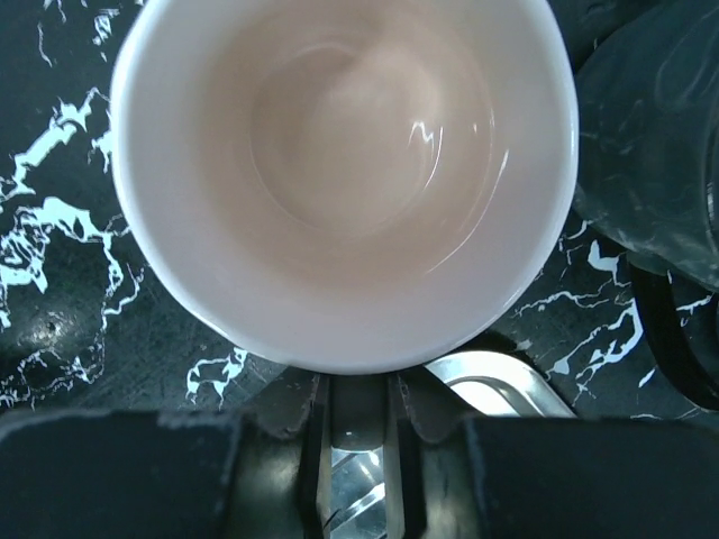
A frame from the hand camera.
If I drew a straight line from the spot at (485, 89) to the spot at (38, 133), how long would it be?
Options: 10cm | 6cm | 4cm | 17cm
17cm
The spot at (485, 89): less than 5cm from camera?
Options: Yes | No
No
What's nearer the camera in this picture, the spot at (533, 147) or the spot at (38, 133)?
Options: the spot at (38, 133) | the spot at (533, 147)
the spot at (533, 147)
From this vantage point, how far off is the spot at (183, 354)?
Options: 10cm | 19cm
19cm
